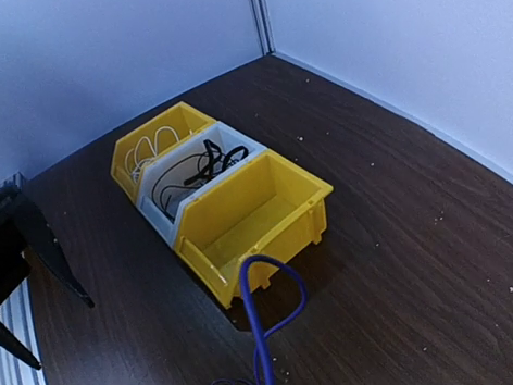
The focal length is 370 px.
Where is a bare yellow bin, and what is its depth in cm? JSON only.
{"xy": [266, 210], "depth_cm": 51.9}
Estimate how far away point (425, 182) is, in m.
0.509
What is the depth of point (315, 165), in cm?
57.6
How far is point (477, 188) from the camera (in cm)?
48.3
